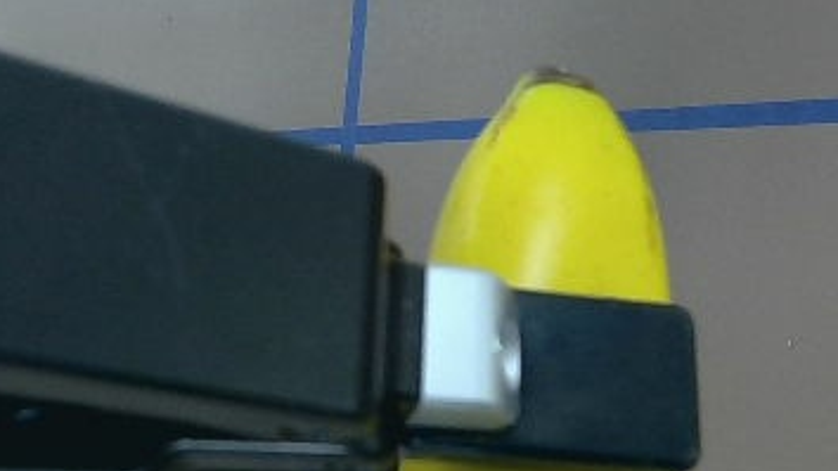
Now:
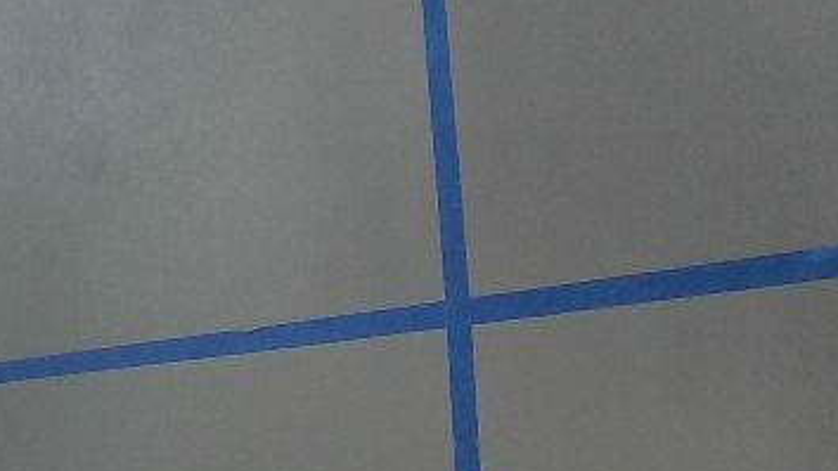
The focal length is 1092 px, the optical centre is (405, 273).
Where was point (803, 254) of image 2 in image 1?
out of view
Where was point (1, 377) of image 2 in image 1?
hidden
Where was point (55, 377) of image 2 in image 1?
[683, 130]
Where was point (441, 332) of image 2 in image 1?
out of view
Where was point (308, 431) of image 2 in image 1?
out of view
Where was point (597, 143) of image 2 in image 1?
out of view
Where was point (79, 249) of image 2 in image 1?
out of view
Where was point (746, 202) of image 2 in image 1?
out of view
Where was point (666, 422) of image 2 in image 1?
out of view
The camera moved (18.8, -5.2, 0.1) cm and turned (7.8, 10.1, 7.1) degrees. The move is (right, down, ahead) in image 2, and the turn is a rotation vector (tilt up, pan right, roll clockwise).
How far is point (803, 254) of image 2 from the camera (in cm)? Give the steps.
Match in image 1: out of view, so can't triangulate
Estimated depth ≈ 33.9 cm
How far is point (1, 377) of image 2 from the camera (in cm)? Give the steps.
Match in image 1: hidden, so can't triangulate
Estimated depth ≈ 51.1 cm
